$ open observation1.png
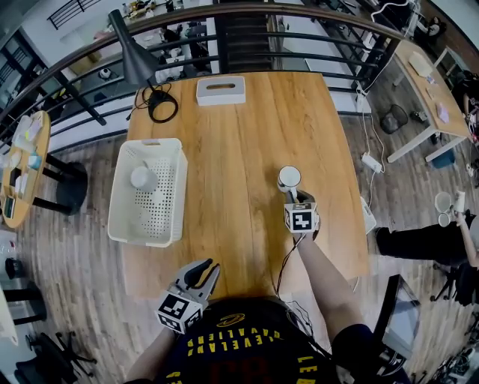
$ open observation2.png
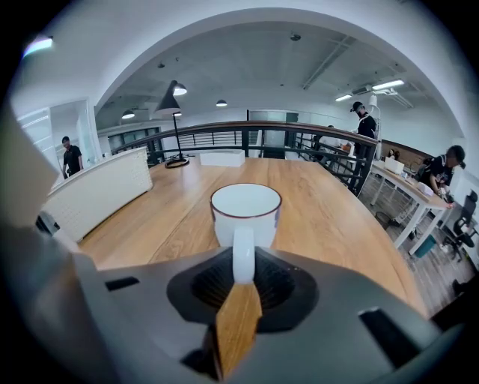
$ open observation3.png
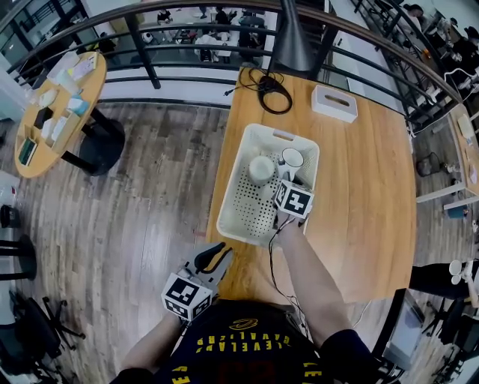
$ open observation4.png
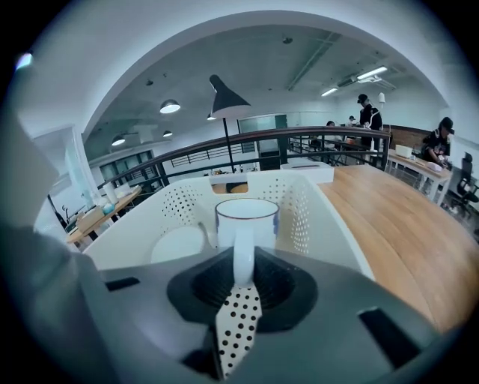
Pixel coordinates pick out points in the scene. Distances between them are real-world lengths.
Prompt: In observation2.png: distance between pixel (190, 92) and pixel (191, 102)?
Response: 1.7 feet.

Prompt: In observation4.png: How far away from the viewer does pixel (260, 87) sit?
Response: 12.5 feet.

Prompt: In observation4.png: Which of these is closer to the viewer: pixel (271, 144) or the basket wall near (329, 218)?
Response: The basket wall near (329, 218).

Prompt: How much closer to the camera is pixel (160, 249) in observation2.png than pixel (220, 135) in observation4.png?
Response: 17.6 feet.

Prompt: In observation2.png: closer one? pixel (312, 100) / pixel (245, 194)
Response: Pixel (245, 194).

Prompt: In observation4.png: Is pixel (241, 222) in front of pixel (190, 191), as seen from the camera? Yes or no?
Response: Yes.

